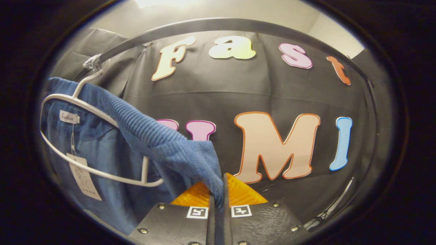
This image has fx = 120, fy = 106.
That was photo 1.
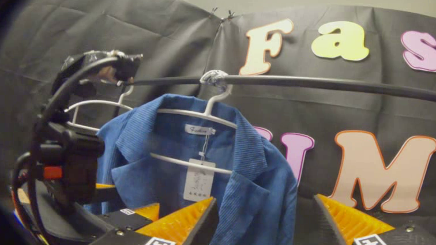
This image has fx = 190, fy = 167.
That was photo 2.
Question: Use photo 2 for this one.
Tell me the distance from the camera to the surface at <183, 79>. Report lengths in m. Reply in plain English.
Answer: Relative to the camera, the surface at <183, 79> sits at a depth of 0.396 m.

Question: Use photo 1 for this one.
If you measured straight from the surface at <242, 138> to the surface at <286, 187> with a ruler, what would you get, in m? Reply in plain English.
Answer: Measured in 3D, the distance from the surface at <242, 138> to the surface at <286, 187> is 0.309 m.

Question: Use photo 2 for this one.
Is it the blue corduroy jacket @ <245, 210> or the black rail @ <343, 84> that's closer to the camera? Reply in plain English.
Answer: Between the blue corduroy jacket @ <245, 210> and the black rail @ <343, 84>, the one closer to the camera is the black rail.

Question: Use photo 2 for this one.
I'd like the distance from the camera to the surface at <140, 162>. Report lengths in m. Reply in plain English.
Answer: The camera sees the surface at <140, 162> at a depth of 0.265 m.

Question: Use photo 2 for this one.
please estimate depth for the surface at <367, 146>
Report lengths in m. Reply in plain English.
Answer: The range from the camera to the surface at <367, 146> is 0.412 m.

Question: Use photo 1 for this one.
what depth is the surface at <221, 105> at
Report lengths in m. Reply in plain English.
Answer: The distance between the lens and the surface at <221, 105> is 0.446 m.

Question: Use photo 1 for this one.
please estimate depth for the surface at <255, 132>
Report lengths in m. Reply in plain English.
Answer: The surface at <255, 132> sits 0.387 m from the camera.

